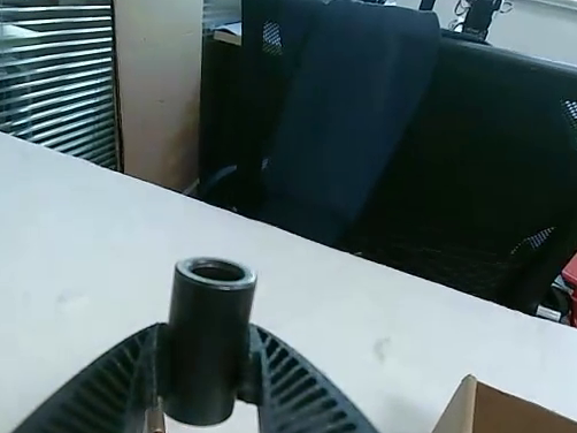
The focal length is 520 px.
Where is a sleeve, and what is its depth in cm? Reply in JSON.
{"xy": [212, 299], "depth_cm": 11.3}
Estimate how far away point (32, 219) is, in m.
0.47
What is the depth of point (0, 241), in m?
0.43
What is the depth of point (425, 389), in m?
0.36
